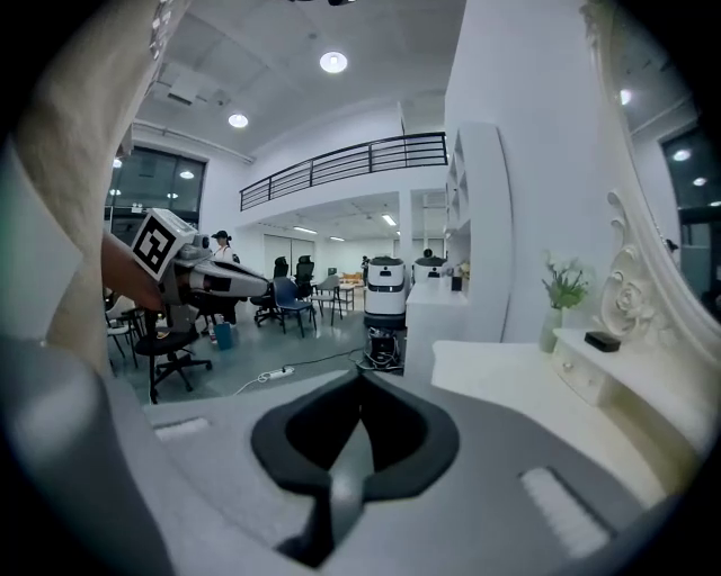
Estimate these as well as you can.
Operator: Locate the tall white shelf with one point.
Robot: (479, 226)
